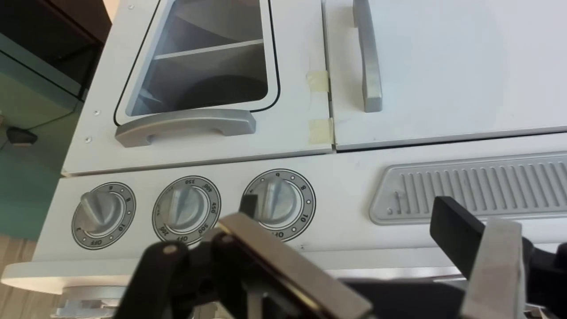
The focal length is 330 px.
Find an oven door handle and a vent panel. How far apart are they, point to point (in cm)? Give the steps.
Oven door handle: pixel (185, 123), depth: about 25.9 cm
Vent panel: pixel (467, 188), depth: about 21.6 cm
Offset across the image: about 20.5 cm
Depth offset = 25.9 - 21.6 = 4.3 cm
Straight-line distance = sqrt(offset across the image^2 + depth offset^2) = sqrt(20.5^2 + 4.3^2) = 20.9 cm
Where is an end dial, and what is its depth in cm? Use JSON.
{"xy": [99, 211], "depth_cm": 25.6}
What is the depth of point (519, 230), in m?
0.114
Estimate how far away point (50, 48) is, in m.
1.359
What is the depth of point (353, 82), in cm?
27.0
